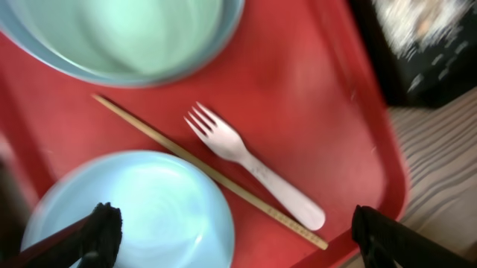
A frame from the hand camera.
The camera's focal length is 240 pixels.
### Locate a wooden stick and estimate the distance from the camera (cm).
[212, 177], 20.3 centimeters

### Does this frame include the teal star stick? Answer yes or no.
No

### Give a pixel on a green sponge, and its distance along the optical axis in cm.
No green sponge visible

